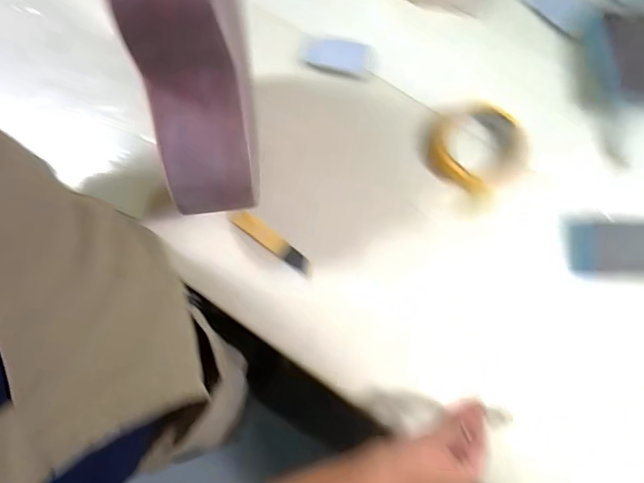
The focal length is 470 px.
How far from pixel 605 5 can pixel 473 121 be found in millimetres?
204

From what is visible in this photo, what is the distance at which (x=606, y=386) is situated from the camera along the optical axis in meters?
0.585

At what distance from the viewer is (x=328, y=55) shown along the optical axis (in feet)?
1.822

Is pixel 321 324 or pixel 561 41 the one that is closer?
pixel 321 324

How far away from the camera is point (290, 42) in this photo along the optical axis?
0.554m

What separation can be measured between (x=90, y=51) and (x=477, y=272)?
52.3 centimetres

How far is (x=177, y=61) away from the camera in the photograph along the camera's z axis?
299mm

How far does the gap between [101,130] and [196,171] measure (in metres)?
0.256

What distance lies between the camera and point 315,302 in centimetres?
52.5

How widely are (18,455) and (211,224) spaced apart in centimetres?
37.4

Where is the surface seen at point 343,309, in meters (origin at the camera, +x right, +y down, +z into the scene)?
(0.023, 0.075, 0.526)

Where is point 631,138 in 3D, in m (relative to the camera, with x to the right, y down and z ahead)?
(0.343, -0.115, 0.559)

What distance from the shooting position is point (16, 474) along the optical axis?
15.6 centimetres

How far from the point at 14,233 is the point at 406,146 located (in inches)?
17.19

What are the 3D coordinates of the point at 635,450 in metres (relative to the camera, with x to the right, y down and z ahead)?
(0.358, 0.241, 0.576)

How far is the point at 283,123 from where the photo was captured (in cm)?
54.5

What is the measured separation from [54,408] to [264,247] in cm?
35.7

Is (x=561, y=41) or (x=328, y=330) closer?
(x=328, y=330)

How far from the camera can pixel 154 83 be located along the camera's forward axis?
320 millimetres

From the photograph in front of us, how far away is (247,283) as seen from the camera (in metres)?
0.523
